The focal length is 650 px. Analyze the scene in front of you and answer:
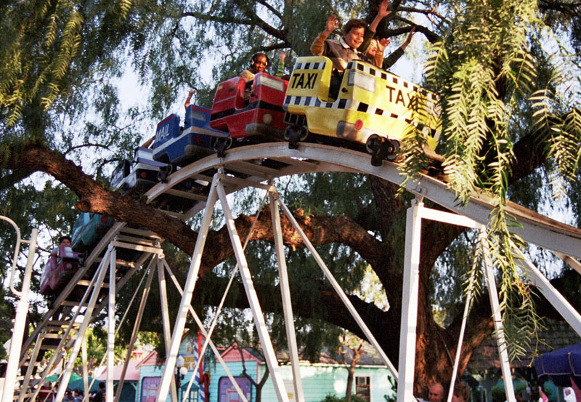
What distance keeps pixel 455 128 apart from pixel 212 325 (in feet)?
19.5

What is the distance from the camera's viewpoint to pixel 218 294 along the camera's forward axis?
11500 mm

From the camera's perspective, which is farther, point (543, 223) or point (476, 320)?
point (476, 320)

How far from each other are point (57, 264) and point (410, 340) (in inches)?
331

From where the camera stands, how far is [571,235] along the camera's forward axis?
452cm

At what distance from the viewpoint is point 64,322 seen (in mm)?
12914

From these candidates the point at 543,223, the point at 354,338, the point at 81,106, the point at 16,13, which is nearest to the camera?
the point at 543,223

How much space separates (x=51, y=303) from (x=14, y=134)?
6.38m

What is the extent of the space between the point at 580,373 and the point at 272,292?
4.99 m

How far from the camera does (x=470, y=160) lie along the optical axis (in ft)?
11.1

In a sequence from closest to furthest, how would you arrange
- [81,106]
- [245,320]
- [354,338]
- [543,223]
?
[543,223]
[81,106]
[245,320]
[354,338]

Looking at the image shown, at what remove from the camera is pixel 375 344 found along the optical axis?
7004 mm

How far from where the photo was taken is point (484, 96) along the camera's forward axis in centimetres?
351

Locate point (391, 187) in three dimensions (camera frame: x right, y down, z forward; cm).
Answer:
(164, -21, 1062)

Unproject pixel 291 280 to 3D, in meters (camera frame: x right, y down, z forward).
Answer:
(0.02, 1.39, 11.42)

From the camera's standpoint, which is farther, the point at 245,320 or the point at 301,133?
the point at 245,320

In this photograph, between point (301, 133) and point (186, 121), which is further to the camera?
point (186, 121)

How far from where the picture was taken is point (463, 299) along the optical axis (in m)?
11.2

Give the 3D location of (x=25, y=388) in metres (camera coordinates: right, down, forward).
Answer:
(-4.92, 3.48, 12.10)

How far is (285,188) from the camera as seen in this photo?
12.0 meters

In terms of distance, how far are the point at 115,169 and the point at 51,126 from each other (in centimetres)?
348

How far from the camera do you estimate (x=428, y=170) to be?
570cm

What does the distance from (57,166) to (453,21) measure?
5832 mm
